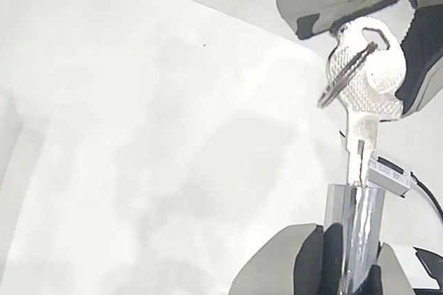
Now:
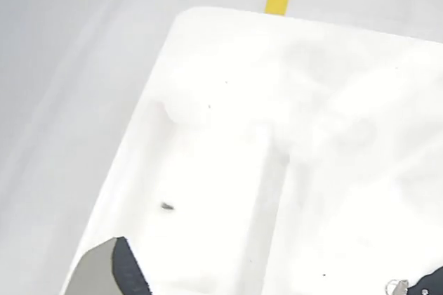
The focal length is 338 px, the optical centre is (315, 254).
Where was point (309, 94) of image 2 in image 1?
[82, 57]
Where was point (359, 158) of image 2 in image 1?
[145, 147]
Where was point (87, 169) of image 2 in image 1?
out of view
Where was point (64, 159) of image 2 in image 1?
out of view
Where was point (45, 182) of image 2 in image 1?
out of view
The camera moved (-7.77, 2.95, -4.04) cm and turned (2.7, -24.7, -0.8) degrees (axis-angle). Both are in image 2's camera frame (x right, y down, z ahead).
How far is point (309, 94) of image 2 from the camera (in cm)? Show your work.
In image 1: (82, 57)
Lens distortion: too large to triangulate
Depth by eye ≈ 50.9 cm
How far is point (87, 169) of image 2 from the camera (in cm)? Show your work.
In image 1: out of view, so can't triangulate
Depth by eye ≈ 110.8 cm
